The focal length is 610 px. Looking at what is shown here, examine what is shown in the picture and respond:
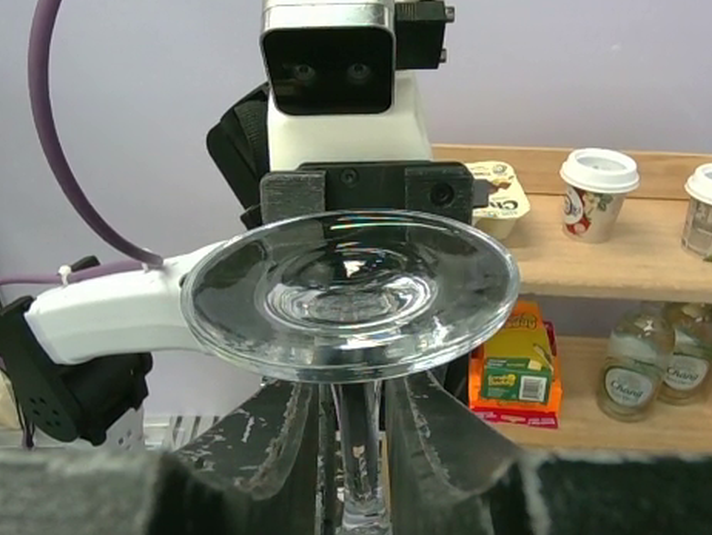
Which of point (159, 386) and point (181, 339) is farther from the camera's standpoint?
point (159, 386)

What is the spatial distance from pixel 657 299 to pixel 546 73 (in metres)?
0.301

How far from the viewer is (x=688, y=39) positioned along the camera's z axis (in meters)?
0.679

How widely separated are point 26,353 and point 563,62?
0.621 m

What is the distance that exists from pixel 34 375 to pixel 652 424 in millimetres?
634

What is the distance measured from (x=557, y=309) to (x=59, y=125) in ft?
2.223

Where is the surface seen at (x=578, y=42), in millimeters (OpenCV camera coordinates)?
(254, -256, 683)

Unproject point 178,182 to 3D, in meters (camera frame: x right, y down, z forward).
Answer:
(-0.226, -0.107, 0.769)

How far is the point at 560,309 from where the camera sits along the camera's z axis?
815 millimetres

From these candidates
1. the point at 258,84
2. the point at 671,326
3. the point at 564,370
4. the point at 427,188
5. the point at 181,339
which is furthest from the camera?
the point at 564,370

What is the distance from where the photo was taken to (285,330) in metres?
0.120

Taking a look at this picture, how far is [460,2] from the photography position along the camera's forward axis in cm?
66.3

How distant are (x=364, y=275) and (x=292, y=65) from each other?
90 millimetres

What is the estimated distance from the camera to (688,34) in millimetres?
677

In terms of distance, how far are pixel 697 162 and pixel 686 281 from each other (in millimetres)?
195

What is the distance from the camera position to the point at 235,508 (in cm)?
4.3

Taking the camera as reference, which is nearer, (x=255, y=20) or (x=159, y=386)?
(x=255, y=20)

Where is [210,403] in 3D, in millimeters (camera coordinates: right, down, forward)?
(-235, 219, 974)

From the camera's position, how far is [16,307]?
1.435 ft

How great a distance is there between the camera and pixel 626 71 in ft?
2.293

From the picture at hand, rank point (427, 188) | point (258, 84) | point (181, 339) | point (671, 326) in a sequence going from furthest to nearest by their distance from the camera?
point (258, 84)
point (671, 326)
point (181, 339)
point (427, 188)

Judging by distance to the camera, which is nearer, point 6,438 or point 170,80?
point 170,80

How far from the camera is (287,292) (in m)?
0.135
